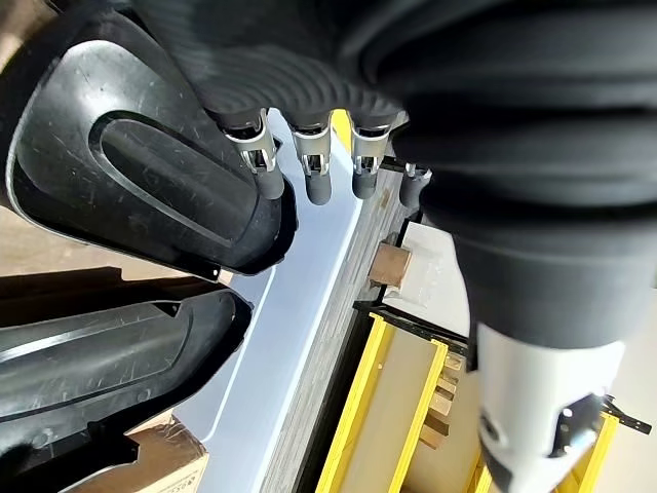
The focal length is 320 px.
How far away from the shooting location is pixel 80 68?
6.32 inches

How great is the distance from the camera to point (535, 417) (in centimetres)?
7.0

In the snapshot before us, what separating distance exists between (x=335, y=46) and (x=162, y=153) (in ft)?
0.626

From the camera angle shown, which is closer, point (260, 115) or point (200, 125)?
point (260, 115)

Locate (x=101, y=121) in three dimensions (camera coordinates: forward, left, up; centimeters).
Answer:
(17.8, 12.9, 7.9)

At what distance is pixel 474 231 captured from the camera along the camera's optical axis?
6.1 centimetres

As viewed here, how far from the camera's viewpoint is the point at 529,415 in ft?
0.230

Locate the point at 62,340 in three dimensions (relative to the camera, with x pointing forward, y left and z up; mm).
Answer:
(193, 163, -45)

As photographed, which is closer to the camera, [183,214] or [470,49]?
[470,49]

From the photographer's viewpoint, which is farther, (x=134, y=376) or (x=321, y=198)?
(x=134, y=376)

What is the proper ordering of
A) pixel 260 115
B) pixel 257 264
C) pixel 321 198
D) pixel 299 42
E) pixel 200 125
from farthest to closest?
pixel 257 264, pixel 200 125, pixel 321 198, pixel 260 115, pixel 299 42

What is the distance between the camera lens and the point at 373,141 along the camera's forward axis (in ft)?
0.455

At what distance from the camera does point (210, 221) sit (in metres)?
0.273

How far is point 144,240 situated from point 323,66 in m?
0.196

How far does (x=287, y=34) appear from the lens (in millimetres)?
69

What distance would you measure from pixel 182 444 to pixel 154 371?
0.267 ft

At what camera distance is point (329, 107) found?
0.094 meters

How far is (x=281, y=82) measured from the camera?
0.085 m

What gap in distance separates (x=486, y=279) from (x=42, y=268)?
0.745ft

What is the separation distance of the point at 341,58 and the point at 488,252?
0.050 m

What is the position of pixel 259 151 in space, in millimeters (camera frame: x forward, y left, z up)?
(142, 34, 50)

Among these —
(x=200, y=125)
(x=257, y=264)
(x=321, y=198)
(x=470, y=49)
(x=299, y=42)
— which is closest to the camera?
(x=470, y=49)

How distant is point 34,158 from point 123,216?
0.175ft
